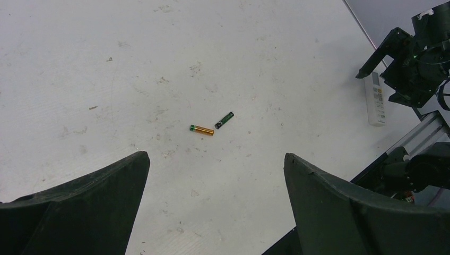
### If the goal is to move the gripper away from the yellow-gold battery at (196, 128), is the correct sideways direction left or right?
right

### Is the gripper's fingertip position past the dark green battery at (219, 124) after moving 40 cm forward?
yes

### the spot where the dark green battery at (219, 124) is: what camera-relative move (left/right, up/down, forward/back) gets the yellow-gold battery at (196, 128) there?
4.1 cm to the right, then 0.8 cm up, then 1.6 cm forward

